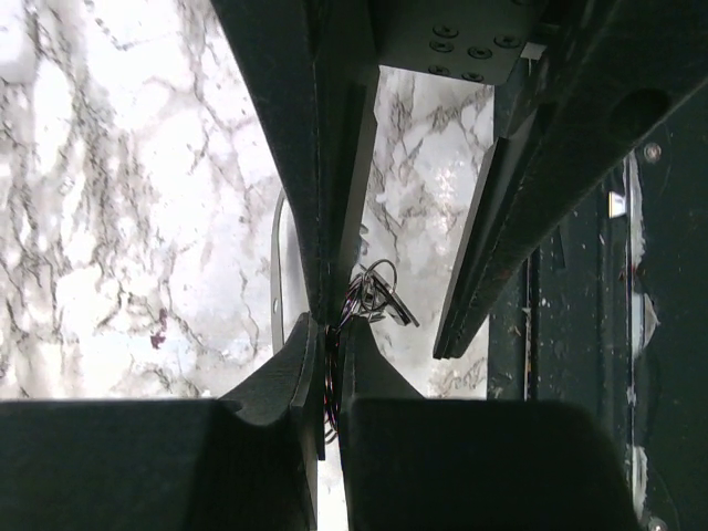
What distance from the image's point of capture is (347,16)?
7.7 cm

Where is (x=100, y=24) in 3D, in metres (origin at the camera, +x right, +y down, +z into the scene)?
(-0.171, -0.163, 0.285)

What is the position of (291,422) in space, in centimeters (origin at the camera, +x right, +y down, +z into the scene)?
(-1.0, 2.2, 6.3)

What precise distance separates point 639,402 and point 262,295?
250 millimetres

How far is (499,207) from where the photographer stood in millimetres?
85

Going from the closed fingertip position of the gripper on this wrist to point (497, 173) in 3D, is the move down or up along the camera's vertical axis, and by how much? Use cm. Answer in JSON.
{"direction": "up", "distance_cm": 3.9}

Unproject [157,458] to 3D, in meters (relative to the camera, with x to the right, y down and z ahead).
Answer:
(-0.014, 0.014, 0.031)

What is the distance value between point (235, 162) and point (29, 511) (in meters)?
0.272

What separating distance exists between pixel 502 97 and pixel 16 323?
0.346 meters

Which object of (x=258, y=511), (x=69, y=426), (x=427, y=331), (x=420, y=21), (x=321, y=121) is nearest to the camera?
(x=69, y=426)

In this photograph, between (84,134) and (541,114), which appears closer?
(541,114)

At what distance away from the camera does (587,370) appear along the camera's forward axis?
0.278 metres

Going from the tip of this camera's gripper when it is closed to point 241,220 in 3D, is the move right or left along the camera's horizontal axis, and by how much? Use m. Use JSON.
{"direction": "left", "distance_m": 0.067}

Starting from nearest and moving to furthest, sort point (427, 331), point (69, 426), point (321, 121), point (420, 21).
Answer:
point (69, 426) → point (321, 121) → point (420, 21) → point (427, 331)

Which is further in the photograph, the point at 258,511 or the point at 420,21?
the point at 420,21

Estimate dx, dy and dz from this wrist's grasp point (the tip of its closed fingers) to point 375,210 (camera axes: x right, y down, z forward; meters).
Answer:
(0.018, -0.058, 0.132)

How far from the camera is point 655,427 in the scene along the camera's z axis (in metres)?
0.273

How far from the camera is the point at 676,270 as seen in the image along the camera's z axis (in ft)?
0.925

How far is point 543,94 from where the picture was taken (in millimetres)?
70

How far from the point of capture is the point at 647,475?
0.270 metres

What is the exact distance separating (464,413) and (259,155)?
0.892 feet

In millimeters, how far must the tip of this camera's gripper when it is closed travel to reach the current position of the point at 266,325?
134

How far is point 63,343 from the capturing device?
0.267 meters

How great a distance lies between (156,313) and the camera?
27.0 centimetres

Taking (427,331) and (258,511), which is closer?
(258,511)

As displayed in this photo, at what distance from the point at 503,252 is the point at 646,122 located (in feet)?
0.111

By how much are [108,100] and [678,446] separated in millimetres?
429
